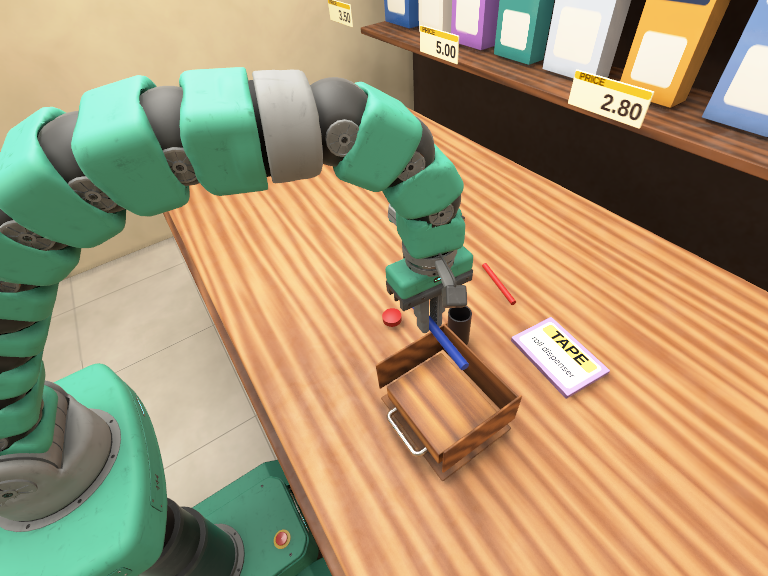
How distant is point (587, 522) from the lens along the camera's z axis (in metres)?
0.625

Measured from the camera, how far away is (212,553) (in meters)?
0.980

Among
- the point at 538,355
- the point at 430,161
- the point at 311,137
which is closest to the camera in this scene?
the point at 311,137

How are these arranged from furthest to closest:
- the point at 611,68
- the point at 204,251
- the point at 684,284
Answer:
the point at 611,68, the point at 204,251, the point at 684,284

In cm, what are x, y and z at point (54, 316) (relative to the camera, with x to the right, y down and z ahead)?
(-177.1, 15.3, 216.8)

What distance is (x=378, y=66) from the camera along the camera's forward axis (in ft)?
8.831

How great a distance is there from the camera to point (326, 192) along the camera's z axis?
1334 millimetres

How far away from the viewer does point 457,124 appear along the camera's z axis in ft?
8.892

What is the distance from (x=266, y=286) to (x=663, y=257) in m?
1.006

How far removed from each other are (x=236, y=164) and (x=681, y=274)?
3.433ft

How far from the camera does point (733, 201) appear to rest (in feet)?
5.142

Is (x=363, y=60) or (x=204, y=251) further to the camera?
(x=363, y=60)

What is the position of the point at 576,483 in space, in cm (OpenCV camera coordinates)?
(31.7, 32.2, 66.4)

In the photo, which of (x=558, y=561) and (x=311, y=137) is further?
(x=558, y=561)

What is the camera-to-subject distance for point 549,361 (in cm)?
81.1

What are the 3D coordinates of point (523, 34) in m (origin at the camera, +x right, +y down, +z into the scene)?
(0.524, -0.952, 1.515)

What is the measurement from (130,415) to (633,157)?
6.840 ft

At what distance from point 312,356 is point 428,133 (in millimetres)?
609

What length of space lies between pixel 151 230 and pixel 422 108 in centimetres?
202.1

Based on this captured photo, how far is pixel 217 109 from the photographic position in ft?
0.998

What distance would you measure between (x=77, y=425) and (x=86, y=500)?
0.108 m

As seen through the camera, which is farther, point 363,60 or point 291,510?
point 363,60

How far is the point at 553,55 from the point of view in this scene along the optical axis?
1.452 m
